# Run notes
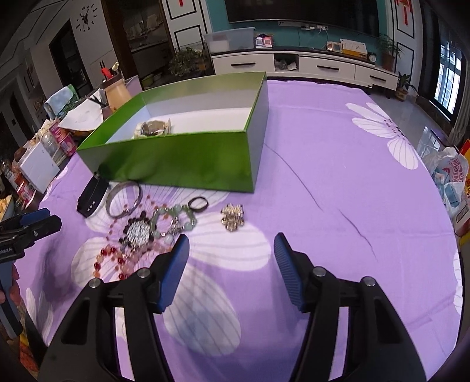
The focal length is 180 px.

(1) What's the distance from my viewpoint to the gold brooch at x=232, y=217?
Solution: 16.3 cm
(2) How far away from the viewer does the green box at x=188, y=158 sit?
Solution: 16.7 cm
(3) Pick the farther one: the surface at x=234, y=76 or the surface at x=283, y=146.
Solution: the surface at x=234, y=76
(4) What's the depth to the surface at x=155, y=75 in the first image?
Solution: 269.3 cm
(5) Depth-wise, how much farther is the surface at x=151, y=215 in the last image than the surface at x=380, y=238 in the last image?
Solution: 6.3 cm
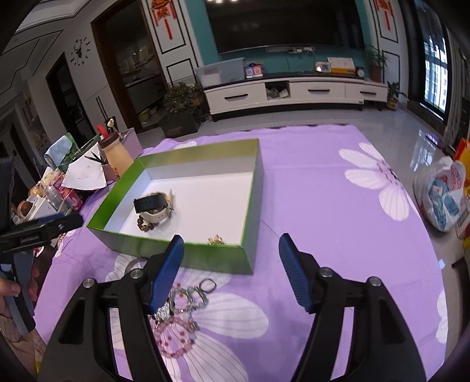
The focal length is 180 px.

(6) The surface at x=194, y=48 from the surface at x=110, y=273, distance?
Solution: 214.0 cm
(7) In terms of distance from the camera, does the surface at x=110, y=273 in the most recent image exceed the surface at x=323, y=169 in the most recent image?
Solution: nope
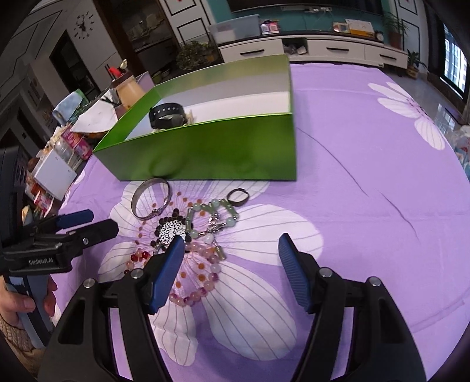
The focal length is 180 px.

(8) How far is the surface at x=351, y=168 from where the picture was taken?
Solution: 15.6 cm
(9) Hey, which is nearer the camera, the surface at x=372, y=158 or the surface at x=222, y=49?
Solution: the surface at x=372, y=158
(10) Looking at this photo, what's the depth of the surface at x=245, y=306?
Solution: 11.5 cm
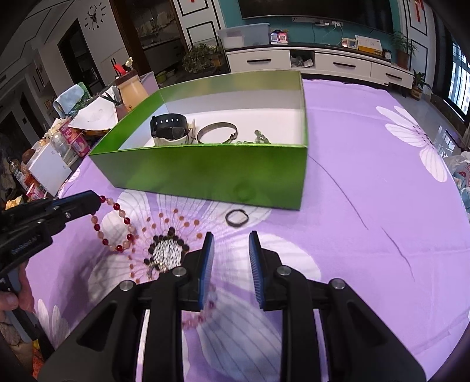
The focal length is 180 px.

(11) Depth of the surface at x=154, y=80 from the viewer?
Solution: 46.1 cm
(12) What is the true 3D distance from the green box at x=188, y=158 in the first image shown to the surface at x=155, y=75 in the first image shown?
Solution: 361.3 cm
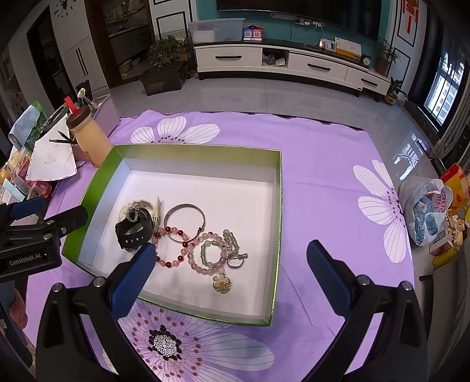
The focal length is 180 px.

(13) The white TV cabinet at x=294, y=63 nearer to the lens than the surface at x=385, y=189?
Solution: nope
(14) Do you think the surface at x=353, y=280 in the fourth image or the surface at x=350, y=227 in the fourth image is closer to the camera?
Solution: the surface at x=353, y=280 in the fourth image
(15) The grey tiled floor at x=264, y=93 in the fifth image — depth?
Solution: 133.2 cm
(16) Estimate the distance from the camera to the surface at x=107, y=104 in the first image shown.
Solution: 41.2 cm
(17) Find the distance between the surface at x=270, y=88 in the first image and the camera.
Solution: 38.5 cm
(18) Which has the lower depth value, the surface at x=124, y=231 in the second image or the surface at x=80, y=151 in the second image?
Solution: the surface at x=124, y=231 in the second image
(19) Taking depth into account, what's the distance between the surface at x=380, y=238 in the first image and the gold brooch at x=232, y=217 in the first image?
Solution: 14.9 cm
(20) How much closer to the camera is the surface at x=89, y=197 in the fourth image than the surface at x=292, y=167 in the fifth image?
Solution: 17.7 cm
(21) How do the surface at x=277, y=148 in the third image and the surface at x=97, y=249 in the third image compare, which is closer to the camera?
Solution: the surface at x=277, y=148 in the third image
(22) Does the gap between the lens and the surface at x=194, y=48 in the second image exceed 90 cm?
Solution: yep
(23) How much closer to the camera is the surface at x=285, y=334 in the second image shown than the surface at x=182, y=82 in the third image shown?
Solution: 15.6 cm
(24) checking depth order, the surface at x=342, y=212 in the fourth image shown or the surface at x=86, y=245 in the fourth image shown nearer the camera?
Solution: the surface at x=342, y=212 in the fourth image shown
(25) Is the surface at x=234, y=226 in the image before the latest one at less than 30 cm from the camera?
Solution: yep
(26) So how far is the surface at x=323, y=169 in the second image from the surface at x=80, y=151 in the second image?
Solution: 80.2 cm
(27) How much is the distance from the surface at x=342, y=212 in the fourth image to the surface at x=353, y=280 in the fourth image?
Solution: 6.7 cm
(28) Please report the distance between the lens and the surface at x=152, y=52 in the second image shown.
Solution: 269.0 cm
